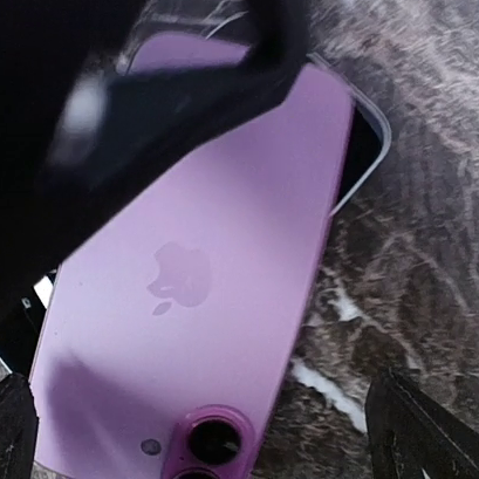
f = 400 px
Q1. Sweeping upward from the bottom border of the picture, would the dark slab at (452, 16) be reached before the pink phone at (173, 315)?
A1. No

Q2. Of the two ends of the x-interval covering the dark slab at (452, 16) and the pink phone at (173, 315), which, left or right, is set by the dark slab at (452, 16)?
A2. Right

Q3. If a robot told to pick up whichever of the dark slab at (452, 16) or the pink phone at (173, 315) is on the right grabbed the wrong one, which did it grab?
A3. The pink phone

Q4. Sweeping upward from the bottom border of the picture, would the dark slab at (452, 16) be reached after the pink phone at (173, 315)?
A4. Yes

